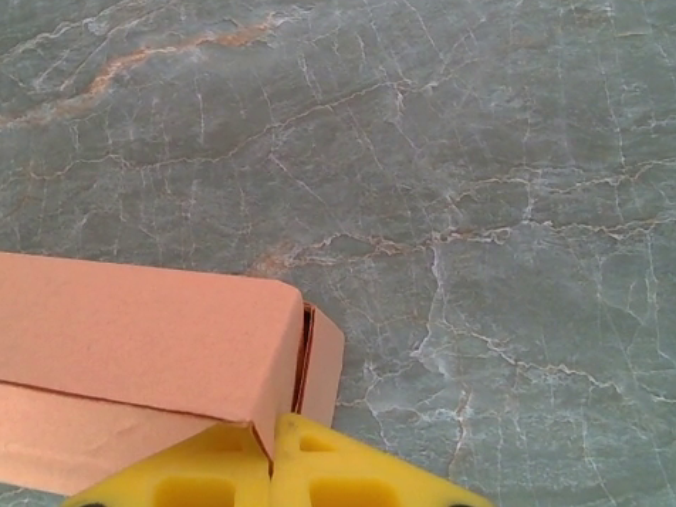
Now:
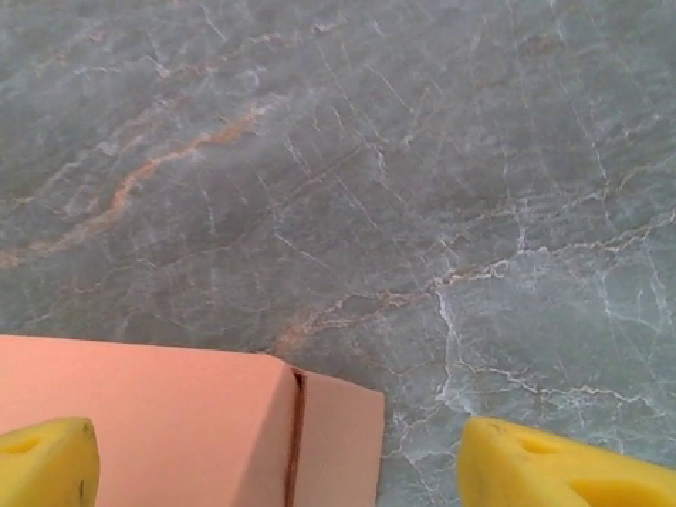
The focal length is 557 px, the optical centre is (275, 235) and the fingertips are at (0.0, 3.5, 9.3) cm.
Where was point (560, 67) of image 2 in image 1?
[601, 44]
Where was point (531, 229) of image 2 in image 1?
[540, 201]
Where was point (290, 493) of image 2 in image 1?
[296, 408]
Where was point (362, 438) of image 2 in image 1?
[330, 380]
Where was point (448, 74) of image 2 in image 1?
[486, 26]
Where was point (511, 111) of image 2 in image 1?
[544, 78]
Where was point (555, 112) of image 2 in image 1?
[587, 89]
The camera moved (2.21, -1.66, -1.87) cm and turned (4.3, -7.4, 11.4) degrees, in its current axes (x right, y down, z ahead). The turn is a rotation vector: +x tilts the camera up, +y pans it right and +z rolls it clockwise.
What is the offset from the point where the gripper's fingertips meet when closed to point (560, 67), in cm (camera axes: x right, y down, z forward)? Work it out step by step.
Match in image 1: (601, 44)
Lens distortion: small
Without the rotation = (601, 44) rotated by (-4.3, 7.4, -11.4) degrees = (650, 5)
Shift in x = 650 − 560 = 90 px
Pixels from centre = 650 − 275 = 375 px
Depth = (focal length × move right − pixels from centre × move ahead) / shift = (557 × 2.21 − 375 × (-1.87)) / 90 = (1230.97 − (-701.25)) / 90 = 1932.22 / 90 = 21.5 cm
Right of the camera ≈ 11.2 cm
Down from the camera ≈ -6.5 cm
Offset = (right, down, depth) − fingertips = (11.2, -6.5, 21.5) − (0.0, 3.5, 9.3) = (11.2, -10.0, 12.2) cm
Is that point where the fingertips would close? no
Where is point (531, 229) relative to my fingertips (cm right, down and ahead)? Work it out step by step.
Match in image 1: (540, 201)
Lens distortion: small
Without the rotation = (540, 201) rotated by (-4.3, 7.4, -11.4) degrees = (623, 179)
Shift in x = 623 − 531 = 92 px
Pixels from centre = 623 − 275 = 348 px
Depth = (focal length × move right − pixels from centre × move ahead) / shift = (557 × 2.21 − 348 × (-1.87)) / 92 = (1230.97 − (-650.76)) / 92 = 1881.73 / 92 = 20.5 cm
Right of the camera = (x − centre x) × depth / focal length = (531 − 275) × 20.5 / 557 = 9.4 cm
Down from the camera = (y − centre y) × depth / focal length = (229 − 235) × 20.5 / 557 = -0.2 cm
Offset = (right, down, depth) − fingertips = (9.4, -0.2, 20.5) − (0.0, 3.5, 9.3) = (9.4, -3.7, 11.2) cm
Is that point where the fingertips would close? no
